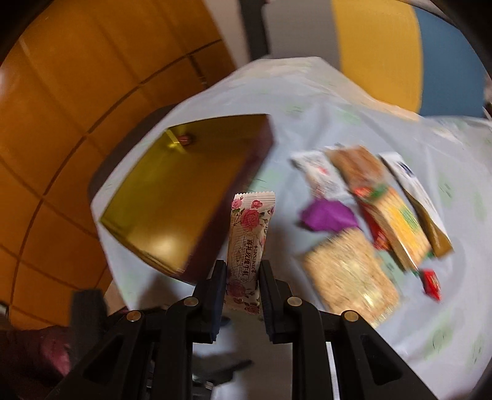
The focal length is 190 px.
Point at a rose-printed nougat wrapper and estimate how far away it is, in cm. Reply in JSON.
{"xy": [251, 213], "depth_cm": 11.7}
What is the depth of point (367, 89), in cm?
56.3
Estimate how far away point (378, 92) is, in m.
0.534
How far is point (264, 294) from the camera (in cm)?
8.8
